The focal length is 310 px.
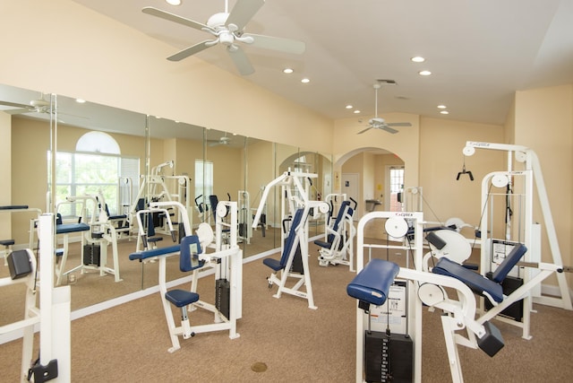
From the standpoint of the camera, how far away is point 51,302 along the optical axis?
1324 millimetres

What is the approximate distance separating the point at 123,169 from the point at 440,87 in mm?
4377

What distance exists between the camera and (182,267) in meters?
2.47

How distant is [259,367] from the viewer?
226 cm

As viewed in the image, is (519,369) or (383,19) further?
(383,19)

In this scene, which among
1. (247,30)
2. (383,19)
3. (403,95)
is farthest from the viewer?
(403,95)

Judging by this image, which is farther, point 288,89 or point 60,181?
point 288,89

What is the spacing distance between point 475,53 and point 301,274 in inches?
120

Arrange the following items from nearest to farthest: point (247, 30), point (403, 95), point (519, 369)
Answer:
point (519, 369)
point (247, 30)
point (403, 95)

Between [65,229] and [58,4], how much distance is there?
6.90ft

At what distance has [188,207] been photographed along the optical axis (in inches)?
168

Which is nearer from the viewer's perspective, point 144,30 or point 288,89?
point 144,30

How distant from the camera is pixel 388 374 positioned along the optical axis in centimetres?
196

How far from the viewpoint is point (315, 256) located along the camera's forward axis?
18.9 feet

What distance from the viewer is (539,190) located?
327 cm

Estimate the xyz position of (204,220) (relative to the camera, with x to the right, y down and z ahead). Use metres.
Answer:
(-1.16, 0.41, 4.41)

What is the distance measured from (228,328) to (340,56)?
334 centimetres

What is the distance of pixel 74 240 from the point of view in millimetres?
3326

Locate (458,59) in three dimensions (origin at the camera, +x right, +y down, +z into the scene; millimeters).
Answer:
(1880, -1436, 3391)

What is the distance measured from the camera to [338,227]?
192 inches

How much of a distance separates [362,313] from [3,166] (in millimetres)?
3104

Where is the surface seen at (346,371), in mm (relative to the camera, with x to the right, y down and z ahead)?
(431, 1284, 2217)

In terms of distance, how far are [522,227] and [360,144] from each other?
398cm
